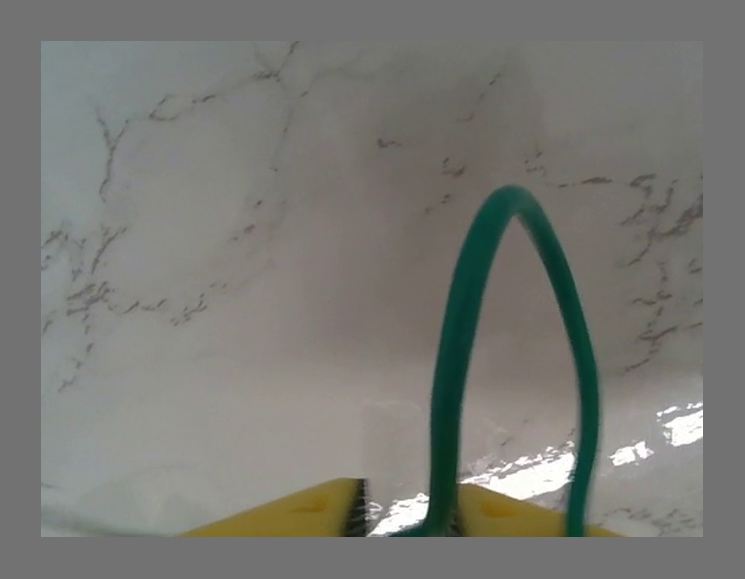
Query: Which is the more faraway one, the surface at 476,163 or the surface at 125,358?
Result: The surface at 125,358.
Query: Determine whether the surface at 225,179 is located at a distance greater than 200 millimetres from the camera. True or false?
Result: False.
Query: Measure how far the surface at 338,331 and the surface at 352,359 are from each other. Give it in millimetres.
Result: About 7 millimetres.
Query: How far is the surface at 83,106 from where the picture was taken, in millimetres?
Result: About 120 millimetres.
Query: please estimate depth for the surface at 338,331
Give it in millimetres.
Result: About 117 millimetres.
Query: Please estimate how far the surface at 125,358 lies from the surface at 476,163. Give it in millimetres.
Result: About 95 millimetres.
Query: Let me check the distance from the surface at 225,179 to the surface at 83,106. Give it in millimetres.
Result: About 36 millimetres.
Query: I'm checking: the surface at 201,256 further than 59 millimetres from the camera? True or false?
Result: True.
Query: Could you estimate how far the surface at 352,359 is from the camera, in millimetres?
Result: About 118 millimetres.
